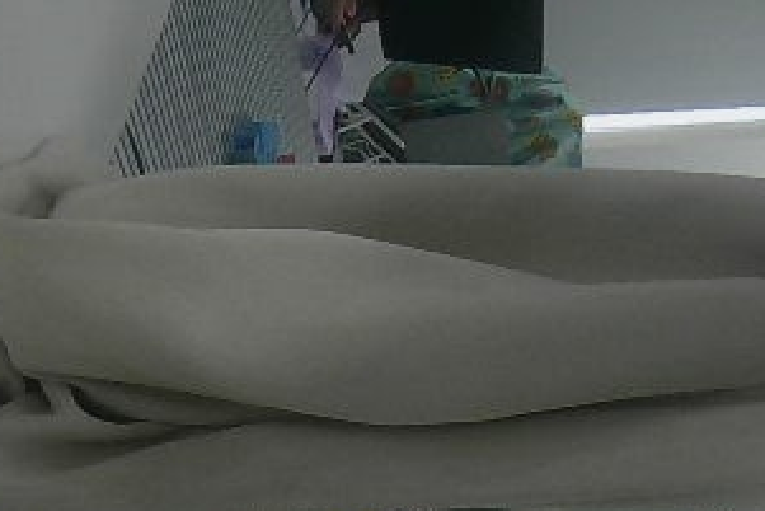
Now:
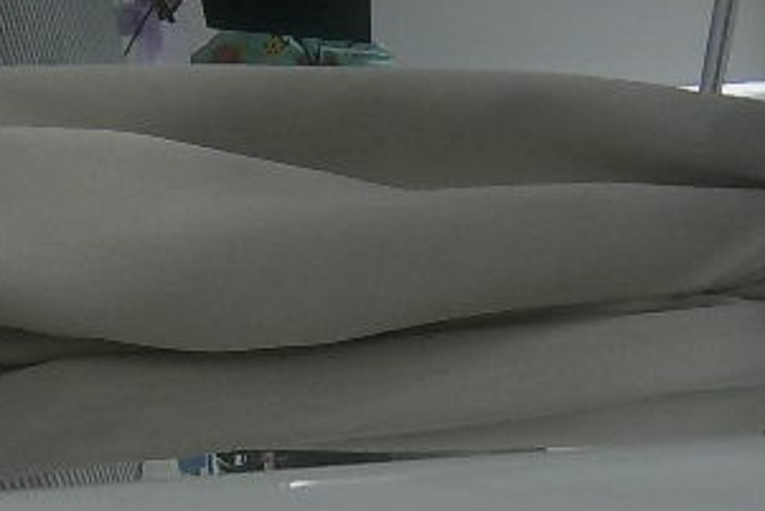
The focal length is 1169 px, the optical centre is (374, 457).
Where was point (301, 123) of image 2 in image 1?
[470, 217]
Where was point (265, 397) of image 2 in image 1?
[428, 466]
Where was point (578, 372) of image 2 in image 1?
[716, 453]
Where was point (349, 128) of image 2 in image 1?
[514, 222]
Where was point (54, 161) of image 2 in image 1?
[256, 259]
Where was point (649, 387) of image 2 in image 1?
out of view
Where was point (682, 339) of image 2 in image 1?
out of view
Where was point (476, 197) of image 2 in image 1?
[627, 290]
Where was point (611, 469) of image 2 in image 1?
out of view
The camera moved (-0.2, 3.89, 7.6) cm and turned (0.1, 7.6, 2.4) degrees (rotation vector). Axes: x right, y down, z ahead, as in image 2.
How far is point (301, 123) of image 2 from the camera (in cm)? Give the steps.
Match in image 1: (470, 217)
Lens distortion: small
With the camera's turn undone = (470, 217) rotated by (-0.1, -7.6, -2.4) degrees = (305, 219)
Parallax in y = 219 - 123 = 96 px
Pixels from centre = 219 - 457 = -238 px
Depth = (focal length * move down - pixels from centre * move ahead) / parallax = (1169 * 3.89 - (-238) * 7.6) / 96 = (4547.41 - (-1808.8)) / 96 = 6356.21 / 96 = 66.2 cm
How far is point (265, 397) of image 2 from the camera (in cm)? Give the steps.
Match in image 1: (428, 466)
Lens distortion: small
With the camera's turn undone = (428, 466) rotated by (-0.1, -7.6, -2.4) degrees = (273, 469)
Parallax in y = 469 - 397 = 72 px
Pixels from centre = 469 - 457 = 12 px
Depth = (focal length * move down - pixels from centre * move ahead) / parallax = (1169 * 3.89 - 12 * 7.6) / 72 = (4547.41 - 91.2) / 72 = 4456.21 / 72 = 61.9 cm
